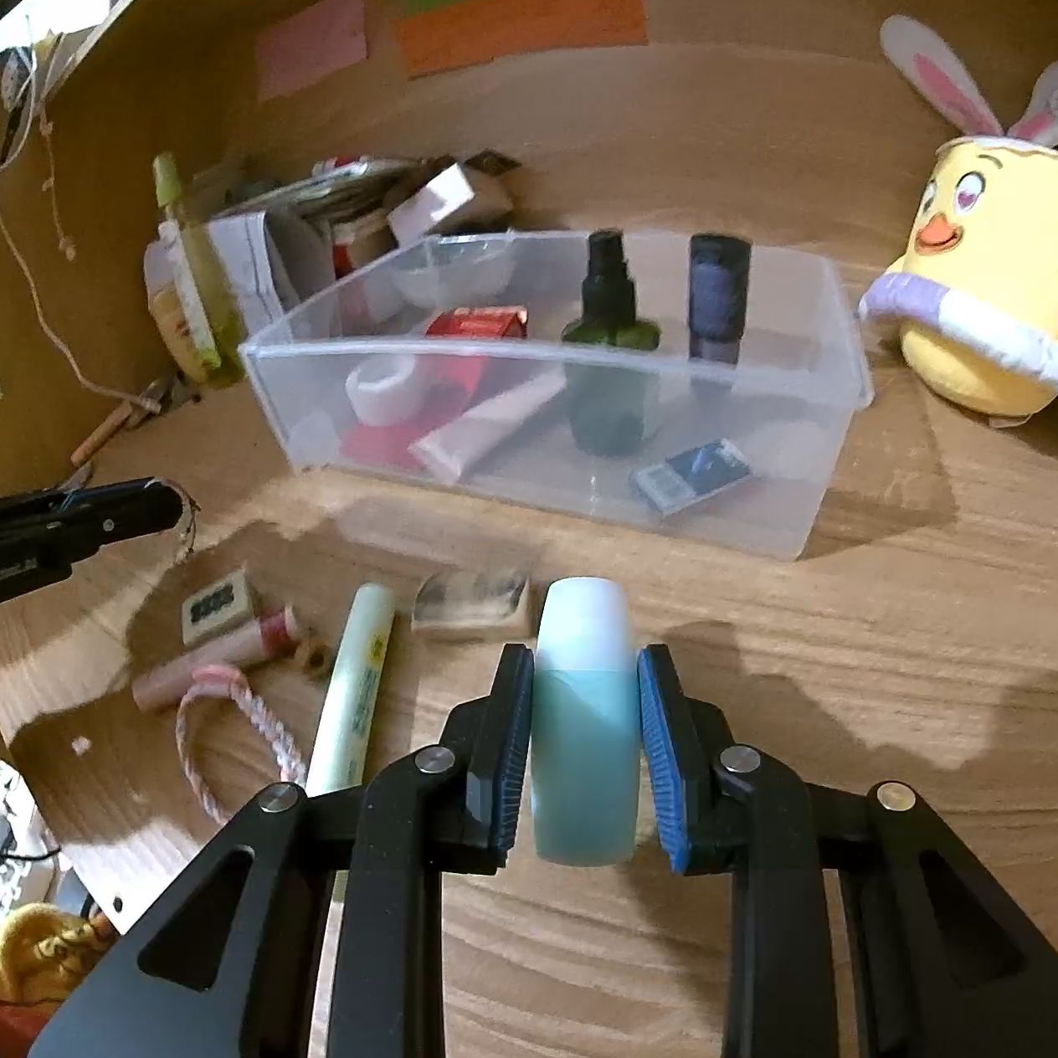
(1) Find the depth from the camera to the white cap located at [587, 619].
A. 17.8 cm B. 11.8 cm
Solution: B
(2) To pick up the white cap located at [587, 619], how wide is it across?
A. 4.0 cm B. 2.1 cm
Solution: B
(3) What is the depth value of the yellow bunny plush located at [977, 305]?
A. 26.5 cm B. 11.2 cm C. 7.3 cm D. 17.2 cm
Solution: D
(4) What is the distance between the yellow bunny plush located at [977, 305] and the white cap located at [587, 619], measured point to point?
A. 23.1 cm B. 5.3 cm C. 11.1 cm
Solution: A
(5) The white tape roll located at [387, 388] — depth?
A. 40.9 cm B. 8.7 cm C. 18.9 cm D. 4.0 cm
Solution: C
